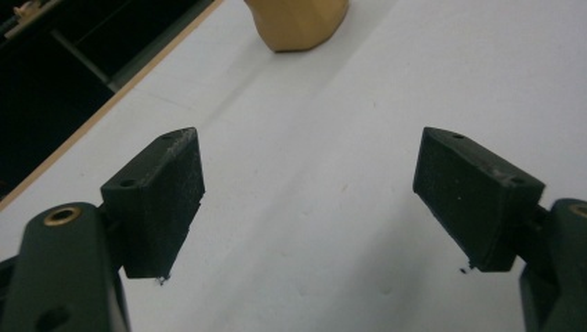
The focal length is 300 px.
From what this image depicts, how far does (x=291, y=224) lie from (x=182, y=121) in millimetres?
170

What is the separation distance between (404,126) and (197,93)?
0.21 metres

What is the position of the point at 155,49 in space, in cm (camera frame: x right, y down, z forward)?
(-72.6, -61.8, 157.2)

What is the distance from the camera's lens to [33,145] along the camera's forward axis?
136.1cm

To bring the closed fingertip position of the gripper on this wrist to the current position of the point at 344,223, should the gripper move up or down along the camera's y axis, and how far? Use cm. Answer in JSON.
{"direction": "down", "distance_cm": 3.2}

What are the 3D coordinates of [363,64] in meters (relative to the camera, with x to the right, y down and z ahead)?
(0.049, -0.072, 0.211)

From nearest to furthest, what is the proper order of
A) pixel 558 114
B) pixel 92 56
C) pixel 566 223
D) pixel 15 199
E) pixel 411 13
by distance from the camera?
pixel 566 223, pixel 558 114, pixel 411 13, pixel 15 199, pixel 92 56

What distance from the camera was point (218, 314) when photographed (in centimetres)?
14.6

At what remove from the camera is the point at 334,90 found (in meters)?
0.21

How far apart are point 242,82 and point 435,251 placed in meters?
0.21

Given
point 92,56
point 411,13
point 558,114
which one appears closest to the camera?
point 558,114

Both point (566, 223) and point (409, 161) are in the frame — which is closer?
point (566, 223)

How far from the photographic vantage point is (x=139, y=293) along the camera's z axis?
0.570 feet

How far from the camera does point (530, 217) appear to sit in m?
0.07

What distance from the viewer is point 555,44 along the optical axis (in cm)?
15.4

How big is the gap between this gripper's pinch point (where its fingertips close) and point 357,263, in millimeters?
58

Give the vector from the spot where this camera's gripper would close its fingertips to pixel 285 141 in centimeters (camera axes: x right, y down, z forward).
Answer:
(-1.0, -1.2, 9.0)

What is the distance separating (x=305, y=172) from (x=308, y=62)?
0.358 ft

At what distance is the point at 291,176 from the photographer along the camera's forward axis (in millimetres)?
178

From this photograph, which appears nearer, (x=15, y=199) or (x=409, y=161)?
(x=409, y=161)

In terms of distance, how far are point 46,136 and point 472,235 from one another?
5.757ft

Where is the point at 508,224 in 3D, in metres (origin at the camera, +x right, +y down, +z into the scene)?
(0.053, 0.014, 0.073)

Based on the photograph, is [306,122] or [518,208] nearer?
[518,208]

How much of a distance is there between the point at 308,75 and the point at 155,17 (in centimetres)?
163.3

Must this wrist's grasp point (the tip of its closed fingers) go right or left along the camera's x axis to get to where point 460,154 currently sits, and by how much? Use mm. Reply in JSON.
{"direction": "right", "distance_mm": 43}

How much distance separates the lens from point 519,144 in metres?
0.13

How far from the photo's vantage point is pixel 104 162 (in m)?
0.29
